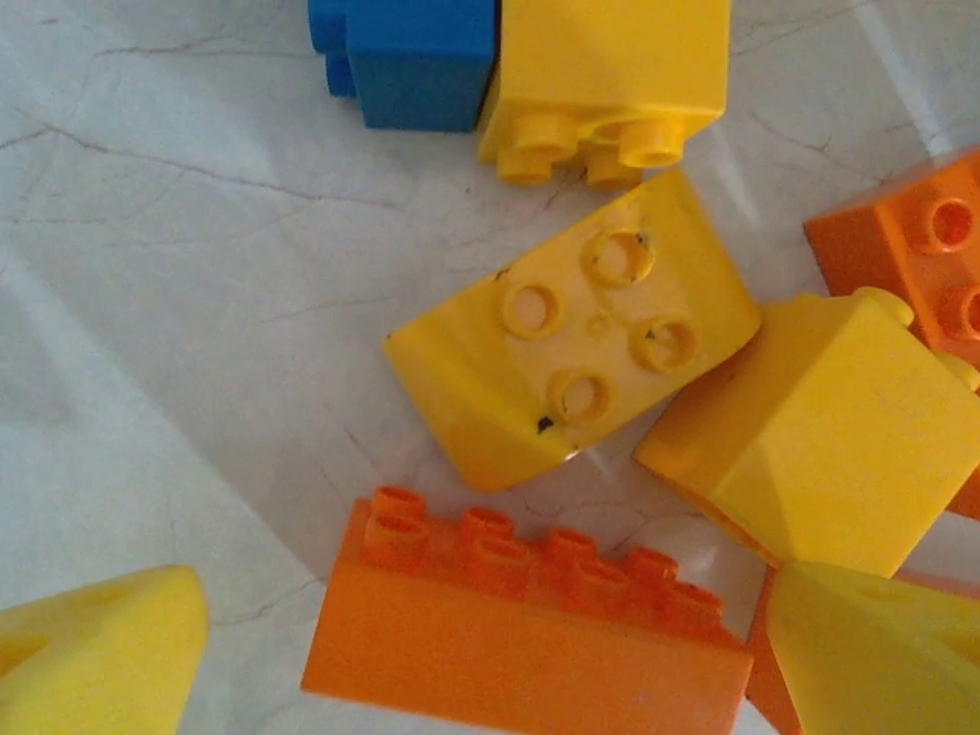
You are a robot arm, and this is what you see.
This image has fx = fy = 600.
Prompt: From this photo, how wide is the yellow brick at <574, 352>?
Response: 3.1 centimeters

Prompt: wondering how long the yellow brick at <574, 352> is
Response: 5.7 centimeters

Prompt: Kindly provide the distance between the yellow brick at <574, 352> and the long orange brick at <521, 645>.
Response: 4.3 centimeters

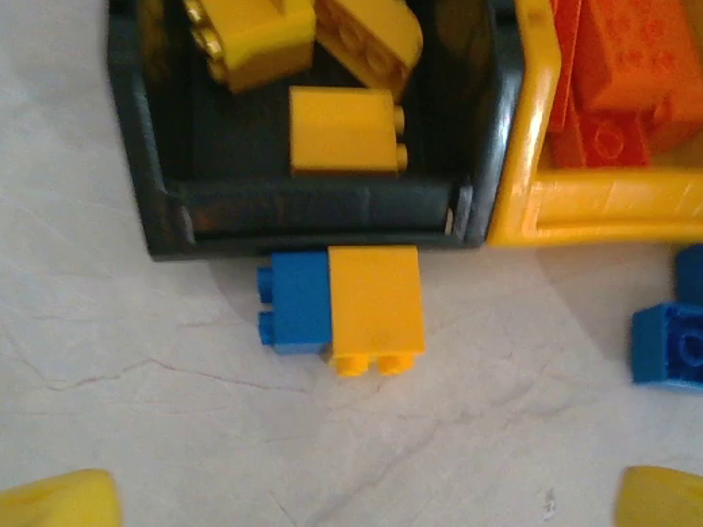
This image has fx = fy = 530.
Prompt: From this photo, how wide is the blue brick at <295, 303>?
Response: 2.0 centimeters

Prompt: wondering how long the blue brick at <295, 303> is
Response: 3.4 centimeters

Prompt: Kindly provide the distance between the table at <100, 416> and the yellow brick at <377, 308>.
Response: 10.8 centimeters

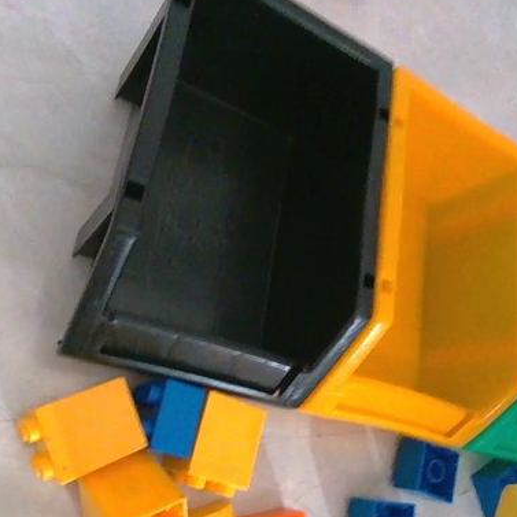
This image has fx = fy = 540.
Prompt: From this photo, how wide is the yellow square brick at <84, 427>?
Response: 3.3 centimeters

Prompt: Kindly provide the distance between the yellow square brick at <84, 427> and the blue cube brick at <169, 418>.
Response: 3.7 centimeters

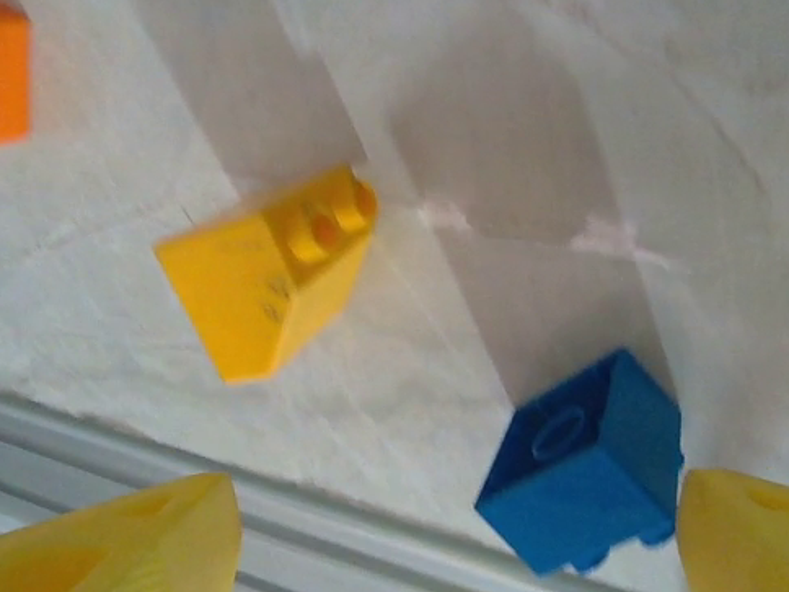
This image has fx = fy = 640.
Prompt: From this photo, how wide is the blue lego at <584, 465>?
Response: 4.2 centimeters

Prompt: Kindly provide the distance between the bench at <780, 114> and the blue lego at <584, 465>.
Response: 6.6 centimeters

